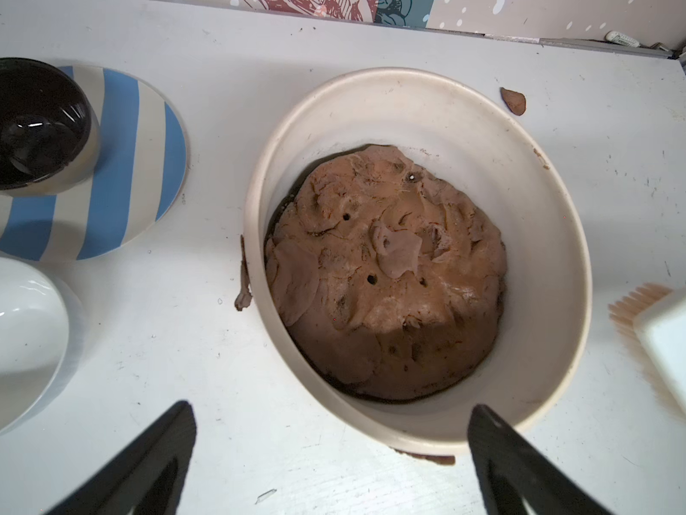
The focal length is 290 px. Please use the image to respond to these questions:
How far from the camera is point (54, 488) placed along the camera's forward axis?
0.227m

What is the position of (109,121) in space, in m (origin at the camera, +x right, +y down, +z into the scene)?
(-0.248, -0.135, 0.296)

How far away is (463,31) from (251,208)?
540 mm

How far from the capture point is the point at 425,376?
0.204 metres

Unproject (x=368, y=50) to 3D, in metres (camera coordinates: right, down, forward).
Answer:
(0.035, -0.273, 0.403)

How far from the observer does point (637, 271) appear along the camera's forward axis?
41.7cm

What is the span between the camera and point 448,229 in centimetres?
23.0

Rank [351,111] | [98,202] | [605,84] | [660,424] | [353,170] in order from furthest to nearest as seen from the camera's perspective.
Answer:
[605,84] → [660,424] → [98,202] → [353,170] → [351,111]

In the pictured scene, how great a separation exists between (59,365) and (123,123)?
23.3cm

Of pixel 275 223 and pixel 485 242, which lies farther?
pixel 485 242

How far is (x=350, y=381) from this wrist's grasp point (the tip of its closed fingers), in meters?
0.100

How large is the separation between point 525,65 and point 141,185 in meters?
0.575

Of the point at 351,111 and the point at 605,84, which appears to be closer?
the point at 351,111

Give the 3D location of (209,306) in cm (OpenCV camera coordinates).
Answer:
(-13.2, 4.5, 28.2)

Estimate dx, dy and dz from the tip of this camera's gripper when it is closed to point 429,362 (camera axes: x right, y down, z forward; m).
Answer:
(0.064, 0.021, 0.112)

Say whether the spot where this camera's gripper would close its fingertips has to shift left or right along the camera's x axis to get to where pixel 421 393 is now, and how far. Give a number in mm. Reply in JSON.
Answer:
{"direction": "right", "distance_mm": 57}

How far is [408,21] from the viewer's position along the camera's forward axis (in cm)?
45.7

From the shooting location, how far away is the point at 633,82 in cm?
51.9

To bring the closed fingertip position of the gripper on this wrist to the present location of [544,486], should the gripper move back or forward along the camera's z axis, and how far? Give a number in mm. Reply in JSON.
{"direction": "back", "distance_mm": 29}

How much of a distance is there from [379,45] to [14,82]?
1.326ft

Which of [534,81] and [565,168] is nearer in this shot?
[565,168]

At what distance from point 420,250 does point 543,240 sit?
0.083 metres

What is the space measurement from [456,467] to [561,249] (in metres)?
0.231

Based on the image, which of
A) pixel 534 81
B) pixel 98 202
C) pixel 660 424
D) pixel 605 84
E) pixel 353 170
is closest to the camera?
pixel 353 170

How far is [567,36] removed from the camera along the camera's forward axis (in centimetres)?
53.9

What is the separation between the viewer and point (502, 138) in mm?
200

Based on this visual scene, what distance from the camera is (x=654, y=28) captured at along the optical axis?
0.564 metres
